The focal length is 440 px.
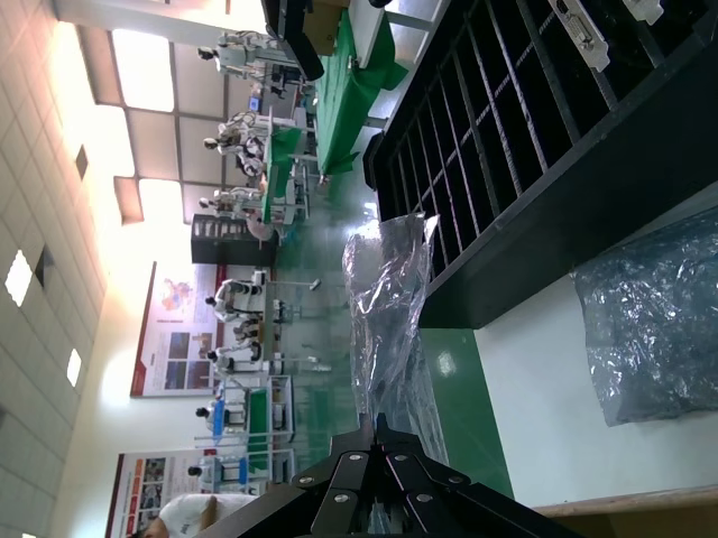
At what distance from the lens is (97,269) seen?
7464 millimetres

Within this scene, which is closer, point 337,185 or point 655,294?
point 655,294

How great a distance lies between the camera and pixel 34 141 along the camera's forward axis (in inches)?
205.07

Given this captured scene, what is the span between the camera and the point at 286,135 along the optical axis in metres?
5.687

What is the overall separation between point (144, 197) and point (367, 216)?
6.376 meters

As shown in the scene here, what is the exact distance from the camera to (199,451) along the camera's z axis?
7.068 metres

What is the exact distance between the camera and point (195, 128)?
762.7 centimetres

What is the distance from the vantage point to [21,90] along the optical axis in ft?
16.127

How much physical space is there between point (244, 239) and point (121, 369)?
3.049m

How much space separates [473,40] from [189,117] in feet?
25.906

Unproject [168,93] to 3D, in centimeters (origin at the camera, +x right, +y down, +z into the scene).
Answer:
(-304.1, -282.1, 710.2)

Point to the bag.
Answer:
(387, 291)

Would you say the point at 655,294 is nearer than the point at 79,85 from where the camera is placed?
Yes

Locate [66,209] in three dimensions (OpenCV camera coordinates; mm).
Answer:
(-4101, -823, 6182)

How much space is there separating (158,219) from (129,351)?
9.235ft

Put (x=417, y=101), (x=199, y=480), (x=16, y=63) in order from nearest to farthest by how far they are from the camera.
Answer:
(x=417, y=101) → (x=16, y=63) → (x=199, y=480)

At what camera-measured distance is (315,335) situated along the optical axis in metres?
5.437

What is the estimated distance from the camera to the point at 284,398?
683.3cm
